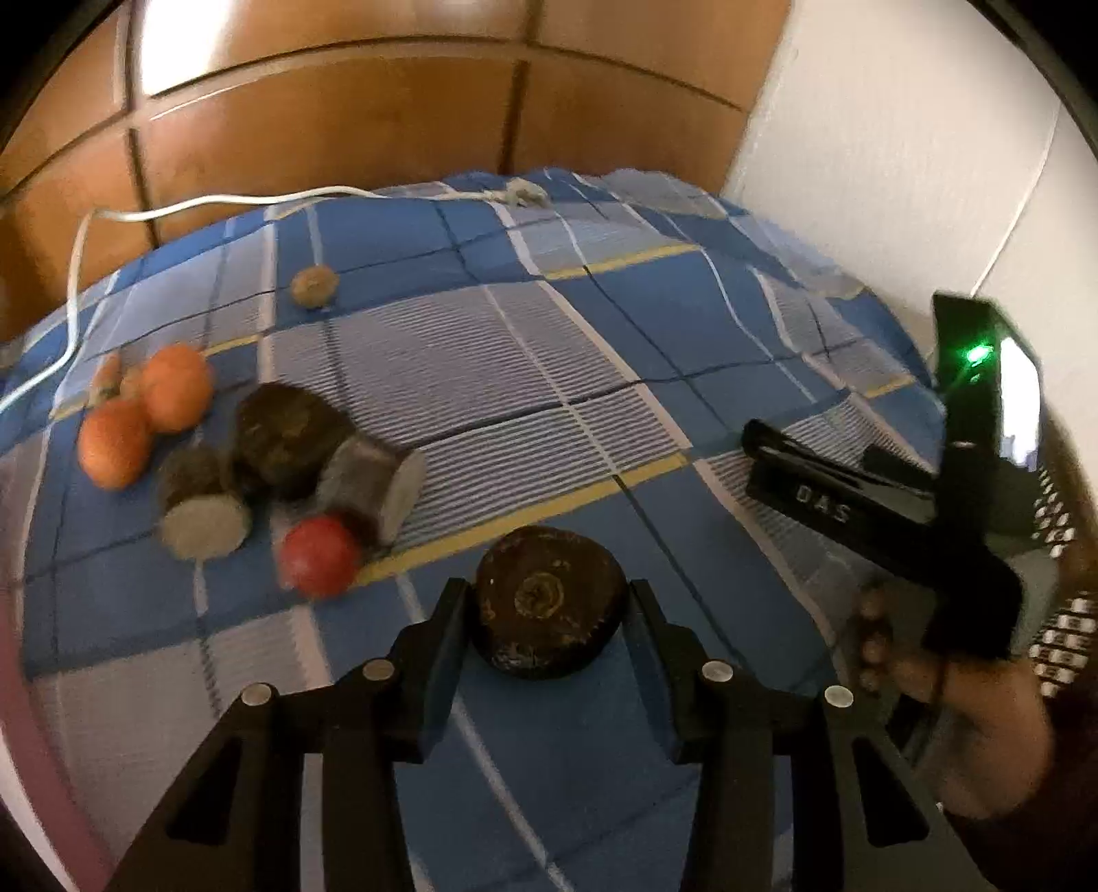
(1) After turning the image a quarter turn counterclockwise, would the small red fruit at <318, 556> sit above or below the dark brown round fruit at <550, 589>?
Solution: below
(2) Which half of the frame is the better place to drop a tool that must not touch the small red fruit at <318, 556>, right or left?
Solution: right
